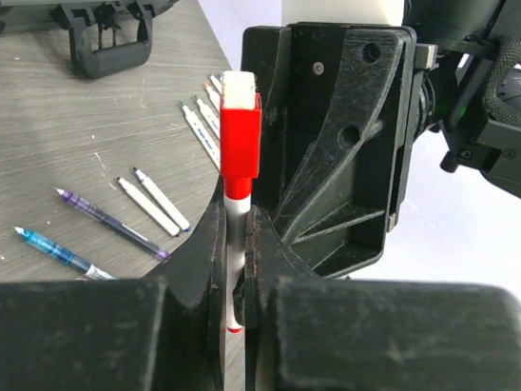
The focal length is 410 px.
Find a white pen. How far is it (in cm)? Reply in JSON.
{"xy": [127, 186], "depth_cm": 39.0}
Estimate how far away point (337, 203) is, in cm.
18.1
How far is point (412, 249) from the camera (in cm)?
68.6
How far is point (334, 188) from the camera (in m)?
0.173
